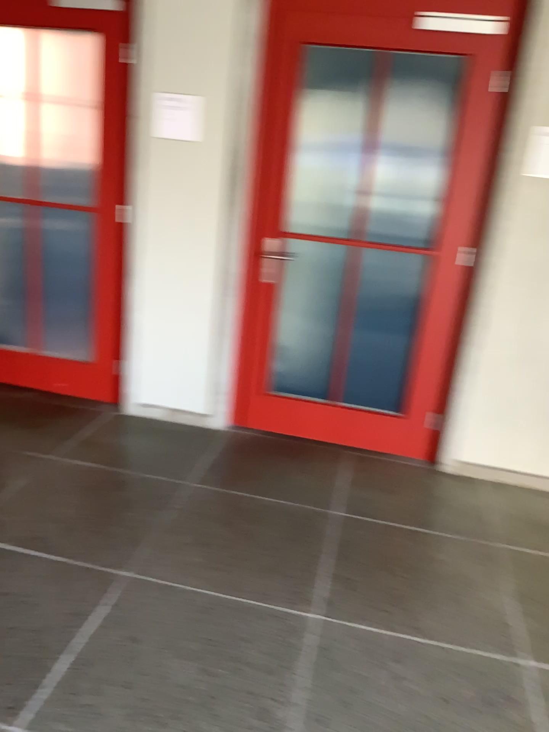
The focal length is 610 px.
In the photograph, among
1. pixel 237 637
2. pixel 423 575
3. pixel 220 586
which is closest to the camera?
pixel 237 637

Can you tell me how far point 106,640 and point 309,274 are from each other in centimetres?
271

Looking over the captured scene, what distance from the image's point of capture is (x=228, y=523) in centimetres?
255

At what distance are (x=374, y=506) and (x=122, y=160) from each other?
7.15 feet

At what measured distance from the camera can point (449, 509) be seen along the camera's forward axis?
2855mm

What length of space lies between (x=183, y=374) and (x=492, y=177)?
73.5 inches

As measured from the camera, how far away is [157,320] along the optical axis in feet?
11.0

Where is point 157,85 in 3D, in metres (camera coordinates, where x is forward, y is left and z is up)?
(3.03, 0.58, 1.37)

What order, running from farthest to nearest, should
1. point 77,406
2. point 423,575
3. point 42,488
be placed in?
point 77,406, point 42,488, point 423,575

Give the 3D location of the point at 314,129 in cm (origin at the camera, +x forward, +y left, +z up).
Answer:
(376, -24, 144)

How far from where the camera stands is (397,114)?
286 centimetres

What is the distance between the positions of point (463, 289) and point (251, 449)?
4.45 feet

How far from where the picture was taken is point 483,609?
2.20 metres

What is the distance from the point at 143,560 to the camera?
7.43 ft

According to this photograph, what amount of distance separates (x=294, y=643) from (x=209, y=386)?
1.70m

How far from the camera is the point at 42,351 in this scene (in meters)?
3.64

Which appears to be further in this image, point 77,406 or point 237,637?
point 77,406

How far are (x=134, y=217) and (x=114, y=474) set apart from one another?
1362 mm

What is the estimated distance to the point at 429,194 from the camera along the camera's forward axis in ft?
9.75

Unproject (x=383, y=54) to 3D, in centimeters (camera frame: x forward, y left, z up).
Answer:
(280, -49, 141)

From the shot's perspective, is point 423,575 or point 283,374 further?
point 283,374

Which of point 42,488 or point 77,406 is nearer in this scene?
point 42,488

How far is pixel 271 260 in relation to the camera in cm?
320
